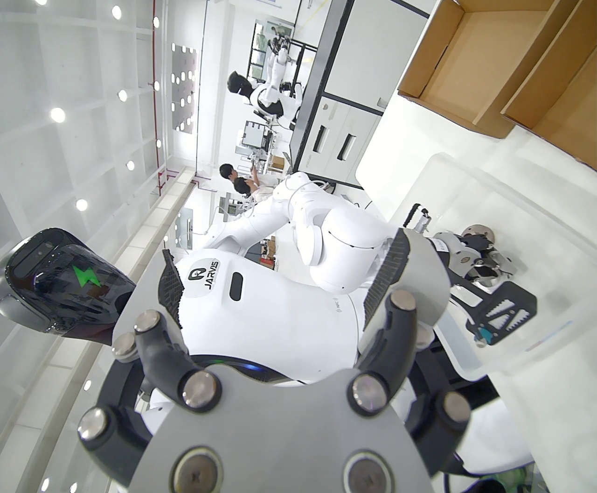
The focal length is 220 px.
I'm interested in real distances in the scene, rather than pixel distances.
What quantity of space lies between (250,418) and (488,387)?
2.849ft

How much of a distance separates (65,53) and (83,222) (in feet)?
8.08

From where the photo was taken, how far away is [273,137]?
370.6cm

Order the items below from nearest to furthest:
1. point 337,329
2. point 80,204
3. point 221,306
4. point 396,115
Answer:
point 221,306 → point 337,329 → point 396,115 → point 80,204

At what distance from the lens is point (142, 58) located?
4042 millimetres

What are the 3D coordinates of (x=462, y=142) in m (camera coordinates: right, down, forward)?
(0.356, -0.188, 0.426)

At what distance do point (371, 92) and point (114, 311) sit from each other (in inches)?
44.44

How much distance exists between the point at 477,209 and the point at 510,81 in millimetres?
198

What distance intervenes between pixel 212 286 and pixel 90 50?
4.62m

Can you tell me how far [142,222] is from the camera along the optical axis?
5150 mm

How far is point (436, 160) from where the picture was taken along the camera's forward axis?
378 millimetres

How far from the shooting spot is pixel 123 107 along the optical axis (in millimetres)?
3920

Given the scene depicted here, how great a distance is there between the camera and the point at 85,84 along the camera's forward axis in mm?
3071

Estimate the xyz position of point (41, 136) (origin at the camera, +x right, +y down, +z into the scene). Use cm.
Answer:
(-312.7, -128.0, 267.5)

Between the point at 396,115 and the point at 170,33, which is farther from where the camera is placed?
the point at 170,33

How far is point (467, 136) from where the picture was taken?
41.7cm

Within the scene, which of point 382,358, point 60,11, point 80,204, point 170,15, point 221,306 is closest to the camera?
point 382,358

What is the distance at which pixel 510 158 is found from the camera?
330 millimetres

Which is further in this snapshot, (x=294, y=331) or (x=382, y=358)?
(x=294, y=331)

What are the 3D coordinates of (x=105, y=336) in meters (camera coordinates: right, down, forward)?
(-0.363, 0.201, 0.437)

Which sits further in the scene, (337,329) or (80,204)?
(80,204)

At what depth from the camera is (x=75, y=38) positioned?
2.68m

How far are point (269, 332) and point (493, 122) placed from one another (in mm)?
513
